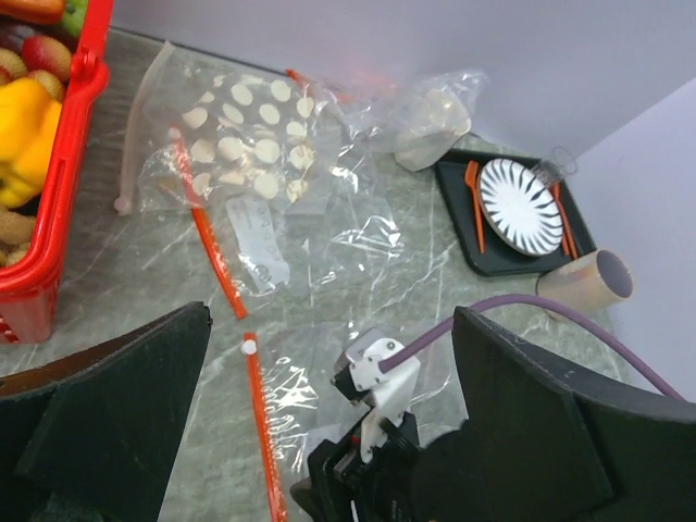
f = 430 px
Pixel 571,387 appears at a camera distance of 3.1 inches.
Measured in 3D, the distance from pixel 571,387 to pixel 499,50 is 28.7 inches.
Pixel 86,296 appears at a camera distance of 16.6 inches.
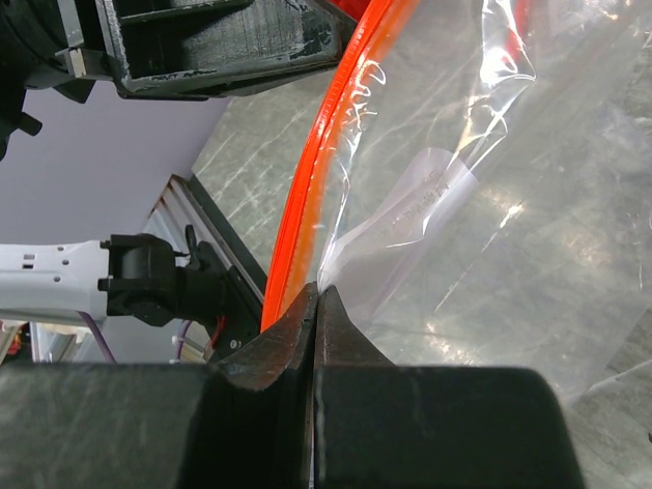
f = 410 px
Pixel 179,15 appears at a camera distance of 5.8 inches.
Measured in 3D, the distance from pixel 292,157 to pixel 469,300 is 11.6 inches.
Pixel 469,300 appears at a camera distance of 12.7 inches.
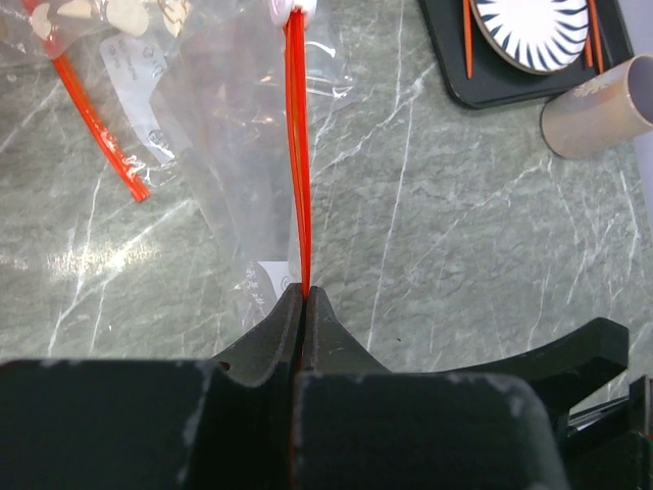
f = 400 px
Pixel 401,203 appears at a camera distance of 17.9 inches.
Measured in 3D, the distance from pixel 99,159 to pixel 207,192 is 3.9 inches.
Pixel 392,219 appears at a camera distance of 17.7 inches.
